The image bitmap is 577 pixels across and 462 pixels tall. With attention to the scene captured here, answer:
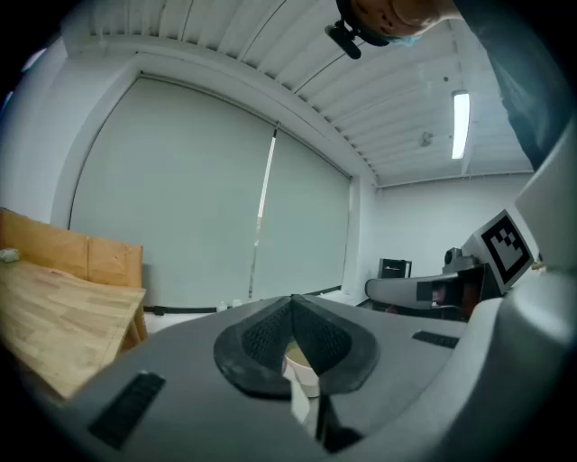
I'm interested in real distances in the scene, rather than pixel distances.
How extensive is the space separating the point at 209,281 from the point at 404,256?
11.505 ft

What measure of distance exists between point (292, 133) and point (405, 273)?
2883 millimetres

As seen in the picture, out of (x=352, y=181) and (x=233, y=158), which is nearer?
(x=233, y=158)

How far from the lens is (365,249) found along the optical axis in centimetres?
250.6

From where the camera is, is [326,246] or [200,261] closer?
[200,261]

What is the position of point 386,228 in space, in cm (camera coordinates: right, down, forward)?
(225.3, -5.6, 279.6)

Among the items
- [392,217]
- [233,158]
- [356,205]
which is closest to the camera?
[233,158]

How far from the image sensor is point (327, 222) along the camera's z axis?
204.7 cm

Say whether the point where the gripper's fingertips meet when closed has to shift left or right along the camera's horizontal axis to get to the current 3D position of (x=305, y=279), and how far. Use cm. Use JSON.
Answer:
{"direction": "right", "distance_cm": 19.9}

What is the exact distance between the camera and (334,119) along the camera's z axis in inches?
61.90

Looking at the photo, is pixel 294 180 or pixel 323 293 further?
pixel 323 293

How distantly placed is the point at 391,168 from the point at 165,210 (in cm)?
372.5

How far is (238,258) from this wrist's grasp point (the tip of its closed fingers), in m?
1.229

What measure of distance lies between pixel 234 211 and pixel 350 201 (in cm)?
216.6

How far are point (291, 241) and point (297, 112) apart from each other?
1587 mm

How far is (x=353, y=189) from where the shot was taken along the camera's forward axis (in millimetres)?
2477

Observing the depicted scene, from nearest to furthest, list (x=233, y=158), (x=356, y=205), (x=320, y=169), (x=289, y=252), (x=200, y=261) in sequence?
(x=200, y=261) < (x=233, y=158) < (x=289, y=252) < (x=320, y=169) < (x=356, y=205)

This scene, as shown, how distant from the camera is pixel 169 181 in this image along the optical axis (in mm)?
843

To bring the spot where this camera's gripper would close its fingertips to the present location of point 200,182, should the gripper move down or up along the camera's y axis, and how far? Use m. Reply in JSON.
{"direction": "up", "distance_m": 0.463}

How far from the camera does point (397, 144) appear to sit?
1725 mm

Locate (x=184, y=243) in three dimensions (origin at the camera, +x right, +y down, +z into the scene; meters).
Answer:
(-0.843, 0.096, 0.933)

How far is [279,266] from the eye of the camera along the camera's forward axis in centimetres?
150.2

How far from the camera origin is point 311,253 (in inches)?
71.88

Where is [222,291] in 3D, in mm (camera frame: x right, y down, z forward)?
(-617, 549, 1117)

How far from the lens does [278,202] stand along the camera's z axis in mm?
1484

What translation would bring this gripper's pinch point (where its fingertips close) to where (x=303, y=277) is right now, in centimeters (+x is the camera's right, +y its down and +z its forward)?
(17.3, 55.8, 162.8)

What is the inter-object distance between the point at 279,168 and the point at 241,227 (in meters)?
0.807
